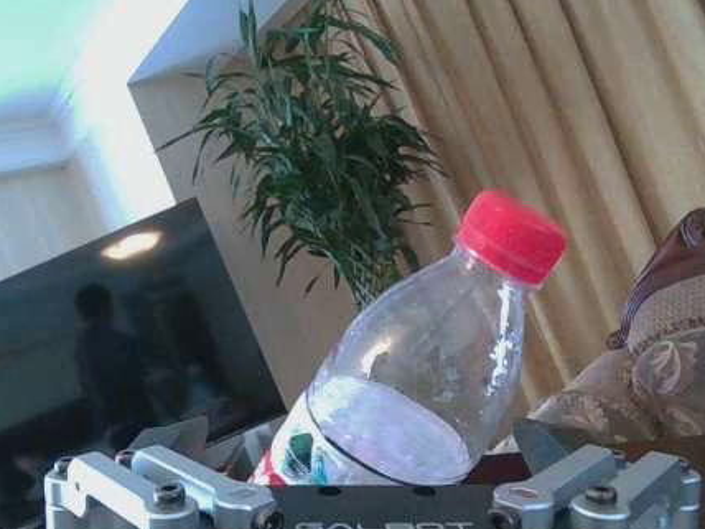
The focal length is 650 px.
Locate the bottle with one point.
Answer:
(420,368)

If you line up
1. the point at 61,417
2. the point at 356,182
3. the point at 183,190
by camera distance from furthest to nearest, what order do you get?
the point at 183,190
the point at 61,417
the point at 356,182

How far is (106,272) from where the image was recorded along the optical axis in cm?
250.3

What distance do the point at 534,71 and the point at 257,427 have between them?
180.2 cm

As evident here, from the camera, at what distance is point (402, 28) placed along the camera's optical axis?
2.712 metres

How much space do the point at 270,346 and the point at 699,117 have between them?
1.879 m

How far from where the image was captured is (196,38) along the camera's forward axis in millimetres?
2728

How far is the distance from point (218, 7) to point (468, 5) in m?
0.976

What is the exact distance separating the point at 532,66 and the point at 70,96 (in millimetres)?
2177

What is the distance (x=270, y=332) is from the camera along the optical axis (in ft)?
9.598

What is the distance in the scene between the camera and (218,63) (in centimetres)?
300.4

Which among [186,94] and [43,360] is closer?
[43,360]

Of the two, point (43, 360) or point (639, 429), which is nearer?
point (639, 429)

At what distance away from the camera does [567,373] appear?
255.2cm

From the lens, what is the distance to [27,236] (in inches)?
124.66

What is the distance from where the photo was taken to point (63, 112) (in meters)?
3.234

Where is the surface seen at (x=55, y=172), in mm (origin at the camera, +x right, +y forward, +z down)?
(-1549, 3310, -481)

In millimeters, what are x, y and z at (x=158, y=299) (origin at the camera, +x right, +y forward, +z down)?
(-762, 2512, 137)
